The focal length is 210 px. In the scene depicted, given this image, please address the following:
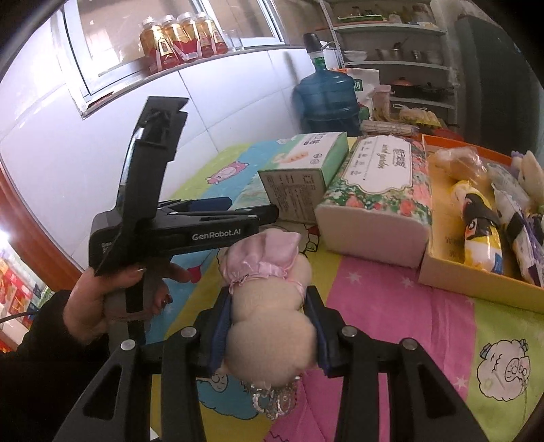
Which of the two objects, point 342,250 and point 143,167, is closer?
point 143,167

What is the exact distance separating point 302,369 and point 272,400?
0.091ft

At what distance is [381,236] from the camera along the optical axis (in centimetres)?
13.2

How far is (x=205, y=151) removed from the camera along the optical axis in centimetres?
49.4

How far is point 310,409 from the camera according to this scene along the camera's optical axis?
9.8 centimetres

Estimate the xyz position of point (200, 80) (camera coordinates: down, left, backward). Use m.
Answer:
(-0.419, 0.183, -0.416)

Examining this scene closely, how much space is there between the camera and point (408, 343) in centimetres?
6.1

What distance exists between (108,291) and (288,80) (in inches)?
38.20

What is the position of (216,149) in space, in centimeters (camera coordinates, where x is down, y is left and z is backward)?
(-24.1, 14.4, -52.1)

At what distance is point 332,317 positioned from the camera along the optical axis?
8.7 centimetres

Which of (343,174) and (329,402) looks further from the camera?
(343,174)

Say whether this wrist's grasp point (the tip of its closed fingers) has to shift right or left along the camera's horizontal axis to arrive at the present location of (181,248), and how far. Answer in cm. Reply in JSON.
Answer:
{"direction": "left", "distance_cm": 5.8}

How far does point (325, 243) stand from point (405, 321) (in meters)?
0.100

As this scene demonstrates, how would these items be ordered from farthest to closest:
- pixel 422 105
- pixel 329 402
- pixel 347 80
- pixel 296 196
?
pixel 422 105 > pixel 347 80 > pixel 296 196 > pixel 329 402

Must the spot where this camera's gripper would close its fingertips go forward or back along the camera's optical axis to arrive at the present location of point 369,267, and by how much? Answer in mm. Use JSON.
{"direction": "forward", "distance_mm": 26}

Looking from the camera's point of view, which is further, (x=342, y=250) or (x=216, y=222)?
(x=342, y=250)

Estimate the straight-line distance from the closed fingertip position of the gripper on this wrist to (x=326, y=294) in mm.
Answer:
50

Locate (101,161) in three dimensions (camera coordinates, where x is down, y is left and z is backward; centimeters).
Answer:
(-14.7, 32.5, -28.4)

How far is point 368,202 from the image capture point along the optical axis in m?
0.126

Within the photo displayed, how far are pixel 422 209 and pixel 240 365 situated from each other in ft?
0.450

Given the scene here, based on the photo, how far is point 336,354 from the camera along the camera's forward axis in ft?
0.219

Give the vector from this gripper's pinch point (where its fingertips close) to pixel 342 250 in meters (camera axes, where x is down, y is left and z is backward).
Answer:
(-0.026, -0.060, -0.039)

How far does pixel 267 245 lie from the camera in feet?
0.401

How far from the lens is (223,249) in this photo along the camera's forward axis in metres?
0.227

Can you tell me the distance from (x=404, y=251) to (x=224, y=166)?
1.250ft

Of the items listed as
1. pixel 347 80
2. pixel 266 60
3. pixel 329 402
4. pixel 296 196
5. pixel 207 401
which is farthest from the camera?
pixel 347 80
